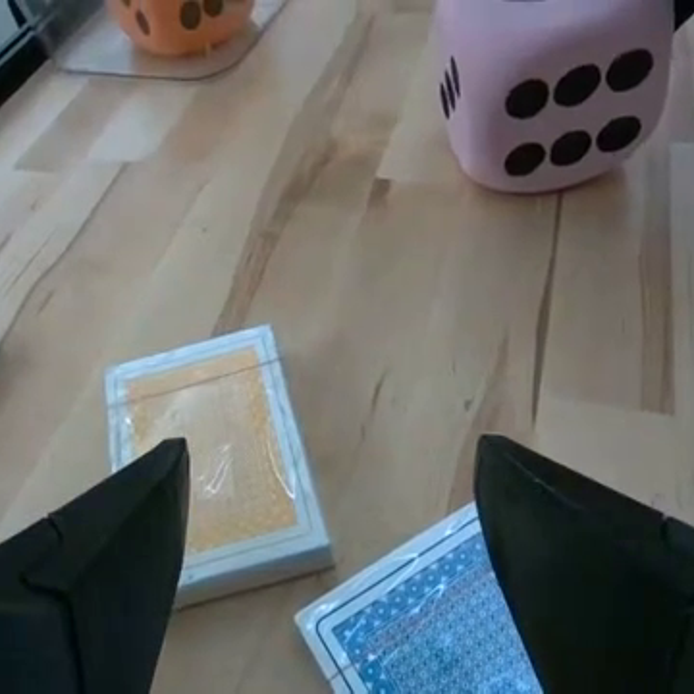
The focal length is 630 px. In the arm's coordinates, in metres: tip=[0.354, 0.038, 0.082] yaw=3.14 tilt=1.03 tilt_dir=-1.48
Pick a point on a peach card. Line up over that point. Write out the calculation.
Peach card: at (218, 463)
Where the gripper would land: (363, 601)
Gap right in the image: about -0.044 m
Gap up in the image: about 0.047 m
Image right, in the arm's axes = (cos(yaw), sin(yaw)) = (cos(3.14), sin(3.14)) = (-1.000, 0.002)
Image up, in the arm's axes = (-sin(yaw), cos(yaw)) = (-0.002, -1.000)
Move = gap right * image right + gap up * image up = -0.044 * (-1.000, 0.002) + 0.047 * (-0.002, -1.000) = (0.044, -0.047) m
New position = tip + move = (0.354, 0.038) + (0.044, -0.047) = (0.398, -0.009) m
Length of the move = sqrt(0.044^2 + (-0.047)^2) = 0.064 m
Lined up before moving (within 0.02 m)? 0.064 >= 0.02, so no
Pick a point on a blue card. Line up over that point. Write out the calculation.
Blue card: at (428, 617)
Where the gripper would land: (363, 601)
Gap right in the image: about 0.017 m
Gap up in the image: about -0.005 m
Image right, in the arm's axes = (cos(yaw), sin(yaw)) = (cos(3.14), sin(3.14)) = (-1.000, 0.002)
Image up, in the arm's axes = (-sin(yaw), cos(yaw)) = (-0.002, -1.000)
Move = gap right * image right + gap up * image up = 0.017 * (-1.000, 0.002) + (-0.005) * (-0.002, -1.000) = (-0.017, 0.005) m
New position = tip + move = (0.354, 0.038) + (-0.017, 0.005) = (0.337, 0.043) m
Length of the move = sqrt((-0.017)^2 + 0.005^2) = 0.018 m
Lined up before moving (within 0.02 m)? 0.018 < 0.02, so yes
